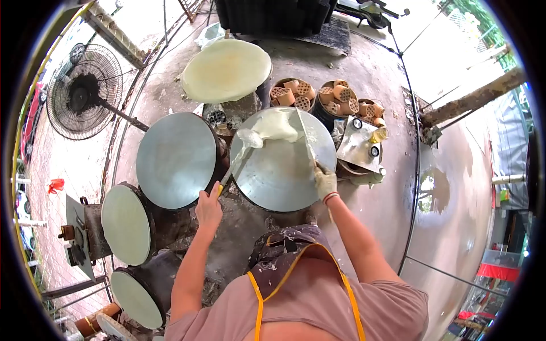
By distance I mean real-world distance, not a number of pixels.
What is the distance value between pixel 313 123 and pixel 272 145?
185 millimetres

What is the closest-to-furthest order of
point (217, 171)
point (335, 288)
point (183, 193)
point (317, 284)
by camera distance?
1. point (335, 288)
2. point (317, 284)
3. point (183, 193)
4. point (217, 171)

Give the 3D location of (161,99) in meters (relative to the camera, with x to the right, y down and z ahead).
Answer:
(-1.267, -0.827, 1.536)

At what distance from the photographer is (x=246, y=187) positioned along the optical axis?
612 mm

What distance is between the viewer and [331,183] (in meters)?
0.526

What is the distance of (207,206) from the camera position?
45.5cm

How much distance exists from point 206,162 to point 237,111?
1.471 ft

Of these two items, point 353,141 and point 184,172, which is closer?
point 184,172

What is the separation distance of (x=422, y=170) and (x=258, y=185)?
7.106ft

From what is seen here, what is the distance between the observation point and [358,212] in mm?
1513

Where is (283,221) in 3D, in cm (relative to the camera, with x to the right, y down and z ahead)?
(7.1, 39.9, 140.4)

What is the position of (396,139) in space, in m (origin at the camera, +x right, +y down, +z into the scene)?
(1.389, -0.385, 1.607)

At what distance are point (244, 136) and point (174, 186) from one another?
33.2 cm

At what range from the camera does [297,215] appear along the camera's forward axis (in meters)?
1.428

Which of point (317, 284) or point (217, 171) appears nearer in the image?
point (317, 284)

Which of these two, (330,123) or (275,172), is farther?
(330,123)

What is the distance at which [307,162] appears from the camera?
0.625 meters

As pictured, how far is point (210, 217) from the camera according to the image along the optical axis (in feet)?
1.476

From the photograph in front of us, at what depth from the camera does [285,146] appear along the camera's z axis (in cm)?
62.5

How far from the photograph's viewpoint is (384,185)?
4.865 feet

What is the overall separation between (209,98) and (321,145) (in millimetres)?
476

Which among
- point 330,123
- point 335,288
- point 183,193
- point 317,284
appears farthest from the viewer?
point 330,123

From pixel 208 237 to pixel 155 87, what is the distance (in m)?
2.065
